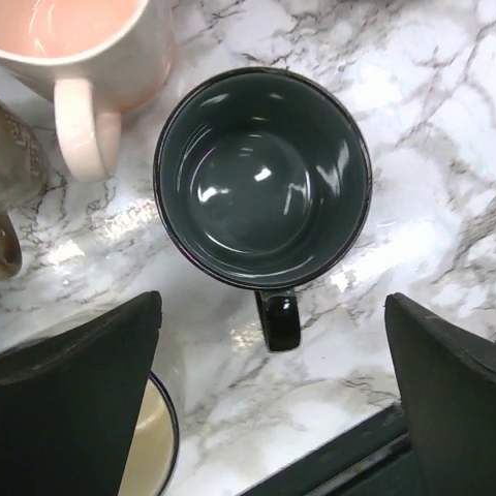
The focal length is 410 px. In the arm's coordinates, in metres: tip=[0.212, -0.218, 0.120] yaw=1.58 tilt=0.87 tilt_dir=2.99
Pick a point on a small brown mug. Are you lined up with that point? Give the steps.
Small brown mug: at (0, 157)
Where the gripper would land, going straight down: (264, 296)
Gap right in the image ≈ -0.102 m
Gap up in the image ≈ 0.056 m
Image right, in the arm's axes = (cos(yaw), sin(yaw)) = (cos(1.58), sin(1.58)) = (-0.009, 1.000)
Image up, in the arm's axes = (-sin(yaw), cos(yaw)) = (-1.000, -0.009)
Move = gap right × image right + gap up × image up = -0.102 × (-0.009, 1.000) + 0.056 × (-1.000, -0.009) = (-0.055, -0.103) m
New position = tip + move = (0.212, -0.218) + (-0.055, -0.103) = (0.157, -0.321) m
Length of the move = √((-0.055)² + (-0.103)²) = 0.117 m
Lined up (within 0.02 m)? 0.117 ≥ 0.02, so no
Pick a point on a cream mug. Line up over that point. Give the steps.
Cream mug: at (94, 56)
Where the gripper would land, going straight down: (264, 296)
Gap right in the image ≈ -0.064 m
Gap up in the image ≈ 0.093 m
Image right, in the arm's axes = (cos(yaw), sin(yaw)) = (cos(1.58), sin(1.58)) = (-0.009, 1.000)
Image up, in the arm's axes = (-sin(yaw), cos(yaw)) = (-1.000, -0.009)
Move = gap right × image right + gap up × image up = -0.064 × (-0.009, 1.000) + 0.093 × (-1.000, -0.009) = (-0.092, -0.065) m
New position = tip + move = (0.212, -0.218) + (-0.092, -0.065) = (0.120, -0.283) m
Length of the move = √((-0.092)² + (-0.065)²) = 0.113 m
Lined up to begin with (within 0.02 m)? 0.113 ≥ 0.02, so no
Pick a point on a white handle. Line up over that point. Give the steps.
White handle: at (87, 126)
Where the gripper would land, going straight down: (264, 296)
Gap right in the image ≈ -0.069 m
Gap up in the image ≈ 0.069 m
Image right, in the arm's axes = (cos(yaw), sin(yaw)) = (cos(1.58), sin(1.58)) = (-0.009, 1.000)
Image up, in the arm's axes = (-sin(yaw), cos(yaw)) = (-1.000, -0.009)
Move = gap right × image right + gap up × image up = -0.069 × (-0.009, 1.000) + 0.069 × (-1.000, -0.009) = (-0.068, -0.070) m
New position = tip + move = (0.212, -0.218) + (-0.068, -0.070) = (0.144, -0.288) m
Length of the move = √((-0.068)² + (-0.070)²) = 0.098 m
Lined up to begin with (within 0.02 m)? 0.098 ≥ 0.02, so no
